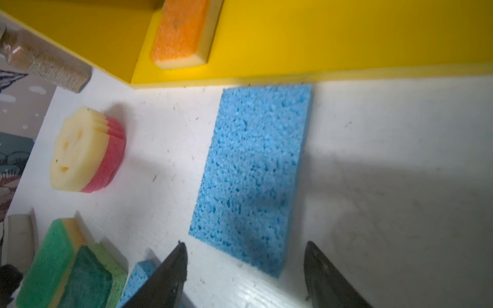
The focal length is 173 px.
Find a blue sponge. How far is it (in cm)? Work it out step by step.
Pixel: (254, 173)
Opposite edges: (235, 257), (264, 87)
Size in the image = sqrt((264 - 235)^2 + (257 - 87)^2) = 172 px
Actual size ≈ 12.1 cm
Depth = focal length * actual size / size in the image = 173 * 12.1 / 172 = 12.2 cm
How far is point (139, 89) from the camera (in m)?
0.246
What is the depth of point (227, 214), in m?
0.128
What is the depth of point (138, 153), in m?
0.216
